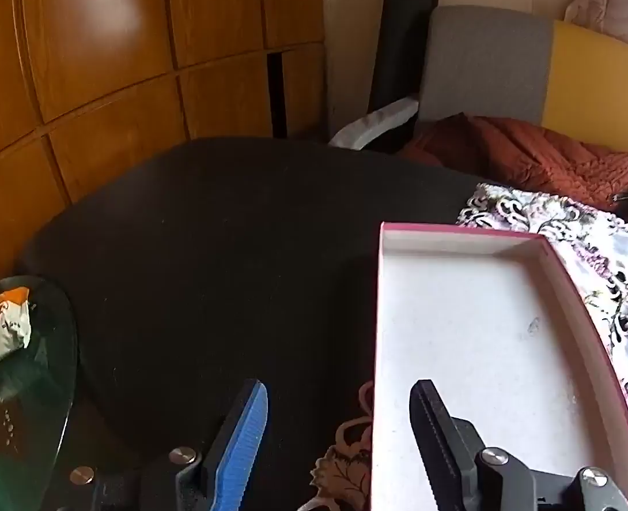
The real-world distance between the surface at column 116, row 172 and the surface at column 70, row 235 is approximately 32.1 centimeters.
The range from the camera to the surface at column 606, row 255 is 34.4 centimeters.
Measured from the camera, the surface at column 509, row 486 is 5.4 centimeters away.
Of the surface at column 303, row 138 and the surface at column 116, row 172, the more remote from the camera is the surface at column 303, row 138.
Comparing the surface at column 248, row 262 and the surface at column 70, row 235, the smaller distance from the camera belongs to the surface at column 248, row 262.
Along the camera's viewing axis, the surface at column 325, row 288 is 33.4 centimeters out.
